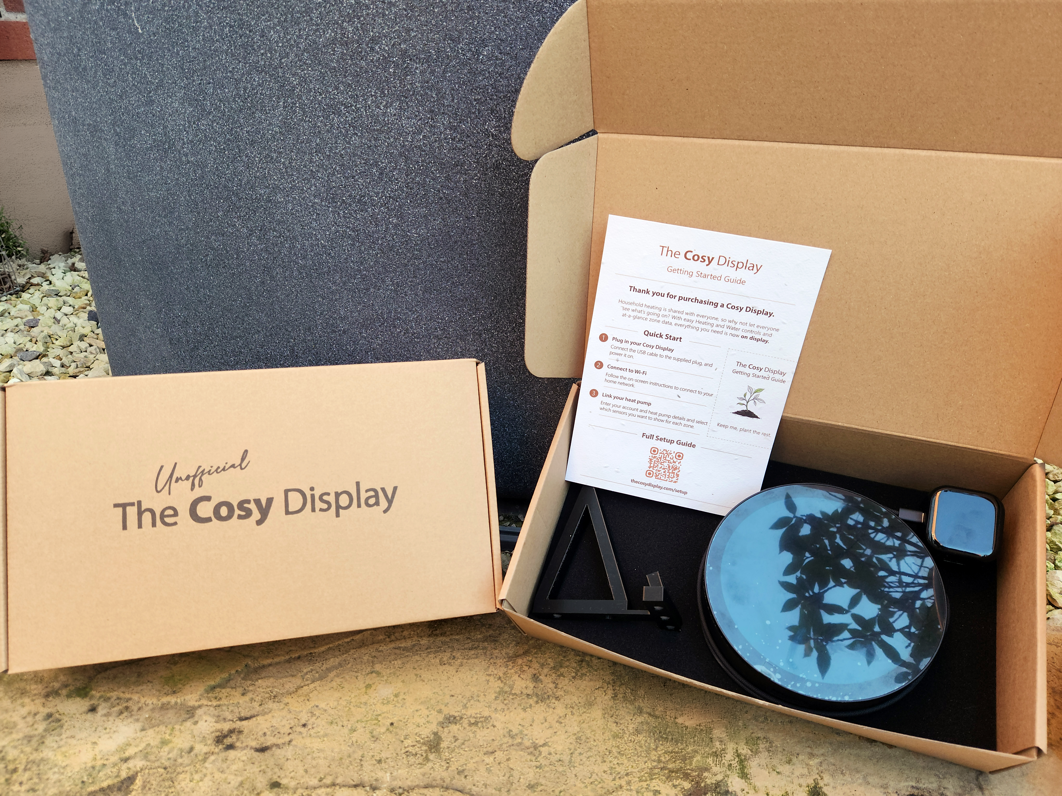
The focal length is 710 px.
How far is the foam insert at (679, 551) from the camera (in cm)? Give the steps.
Edge pixels: (555, 524), (997, 635)
Actual span ≈ 34.6 cm
Span in pixels = sqrt((997 - 555)^2 + (635 - 524)^2) = 456 px
Depth = focal length * actual span / span in pixels = 710 * 34.6 / 456 = 53.9 cm
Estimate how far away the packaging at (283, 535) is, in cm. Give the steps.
Edge pixels: (6, 529), (495, 493)
Actual span ≈ 36.9 cm
Span in pixels = sqrt((495 - 6)^2 + (529 - 493)^2) = 490 px
Depth = focal length * actual span / span in pixels = 710 * 36.9 / 490 = 53.5 cm
